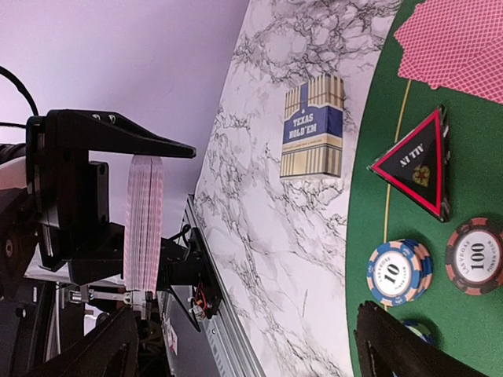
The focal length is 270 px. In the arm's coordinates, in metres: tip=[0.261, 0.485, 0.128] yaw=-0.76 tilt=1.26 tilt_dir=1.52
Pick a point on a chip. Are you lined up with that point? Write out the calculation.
Chip: at (474, 250)
Where the gripper would land if lowered vertically: (395, 298)
Offset right in the image ~ 0.051 m
Offset up in the image ~ 0.019 m
Image right, in the arm's axes = (cos(yaw), sin(yaw)) = (cos(-0.76), sin(-0.76)) = (0.725, -0.689)
Image up, in the arm's axes = (-sin(yaw), cos(yaw)) = (0.689, 0.725)
Move = offset right * image right + offset up * image up = 0.051 * (0.725, -0.689) + 0.019 * (0.689, 0.725) = (0.050, -0.021) m
New position = tip + move = (0.261, 0.485) + (0.050, -0.021) = (0.311, 0.464) m
Length of the move = sqrt(0.050**2 + (-0.021)**2) = 0.054 m
Lined up (within 0.02 m)? 0.054 >= 0.02, so no
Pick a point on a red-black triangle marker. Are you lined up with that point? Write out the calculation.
Red-black triangle marker: at (414, 165)
Where the gripper would land if lowered vertically: (395, 298)
Offset right in the image ~ 0.026 m
Offset up in the image ~ 0.076 m
Image right, in the arm's axes = (cos(yaw), sin(yaw)) = (cos(-0.76), sin(-0.76)) = (0.725, -0.689)
Image up, in the arm's axes = (-sin(yaw), cos(yaw)) = (0.689, 0.725)
Move = offset right * image right + offset up * image up = 0.026 * (0.725, -0.689) + 0.076 * (0.689, 0.725) = (0.071, 0.037) m
New position = tip + move = (0.261, 0.485) + (0.071, 0.037) = (0.332, 0.522) m
Length of the move = sqrt(0.071**2 + 0.037**2) = 0.080 m
Lined up (within 0.02 m)? 0.080 >= 0.02, so no
